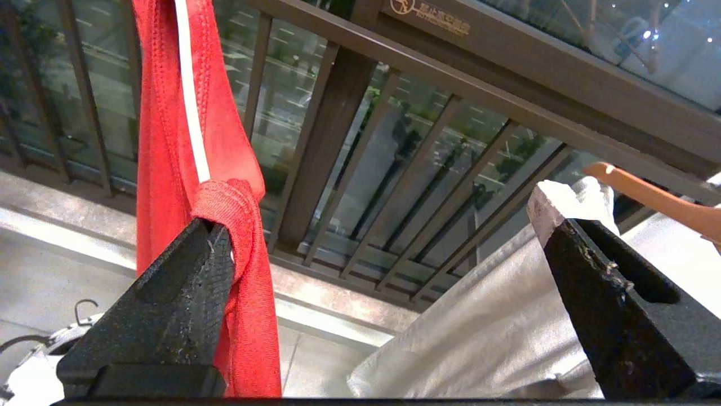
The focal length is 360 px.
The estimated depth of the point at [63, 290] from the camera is 1128 mm.
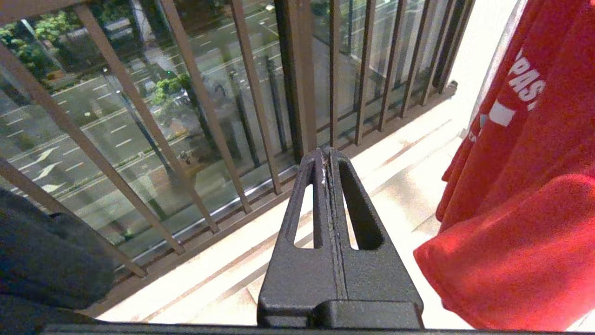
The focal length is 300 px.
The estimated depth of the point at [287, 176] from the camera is 1115 mm.
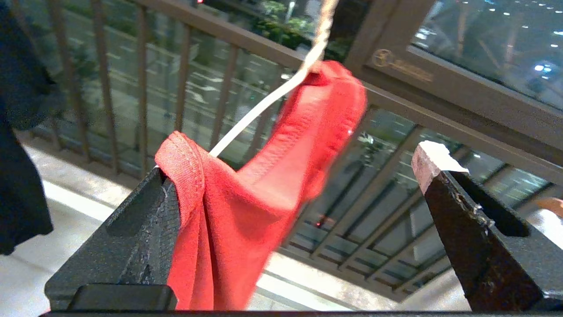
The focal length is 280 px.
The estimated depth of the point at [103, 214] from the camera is 1183 mm.
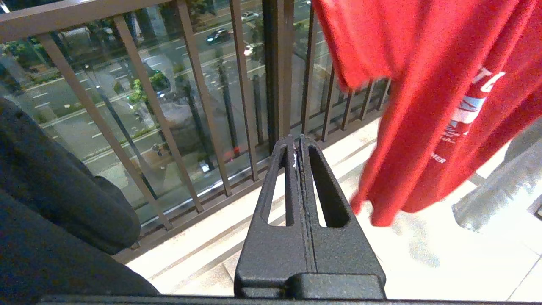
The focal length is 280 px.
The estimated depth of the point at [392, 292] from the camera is 1008 mm.
